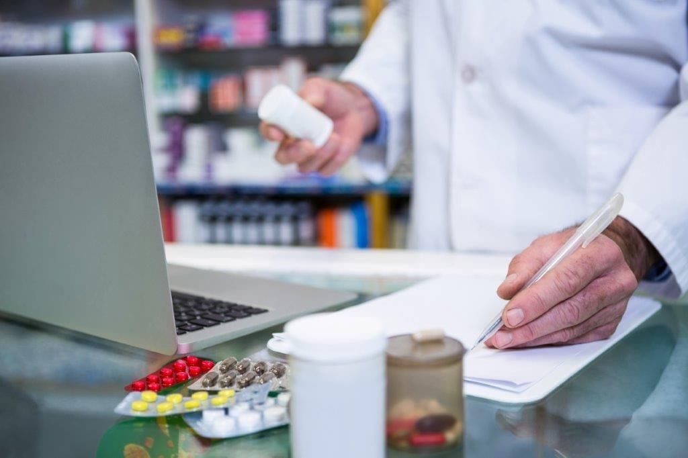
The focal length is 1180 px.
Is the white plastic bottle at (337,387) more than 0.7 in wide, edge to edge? Yep.
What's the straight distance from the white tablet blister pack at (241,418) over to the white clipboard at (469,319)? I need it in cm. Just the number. 26.1
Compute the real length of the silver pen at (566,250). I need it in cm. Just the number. 13.6
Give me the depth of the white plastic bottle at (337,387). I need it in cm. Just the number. 55.5
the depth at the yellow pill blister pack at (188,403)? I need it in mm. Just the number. 646
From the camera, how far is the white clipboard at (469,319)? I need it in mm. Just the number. 848
